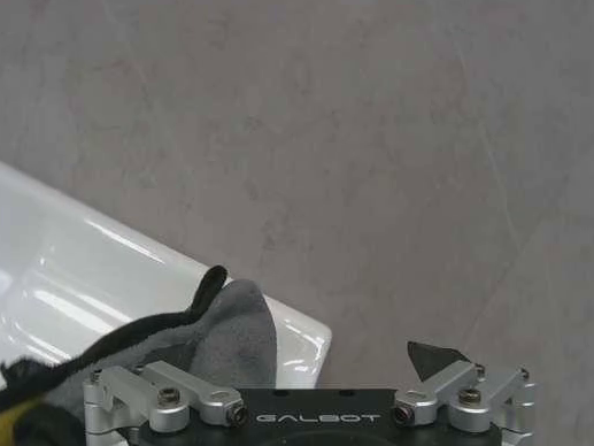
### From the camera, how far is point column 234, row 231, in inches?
around 13.3 inches

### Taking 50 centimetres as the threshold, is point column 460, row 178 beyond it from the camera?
no

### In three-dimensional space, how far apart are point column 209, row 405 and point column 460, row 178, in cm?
around 25.1 centimetres

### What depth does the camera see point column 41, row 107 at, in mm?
around 336 millimetres

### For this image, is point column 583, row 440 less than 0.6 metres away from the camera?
yes

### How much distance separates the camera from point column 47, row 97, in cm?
around 33.4 centimetres

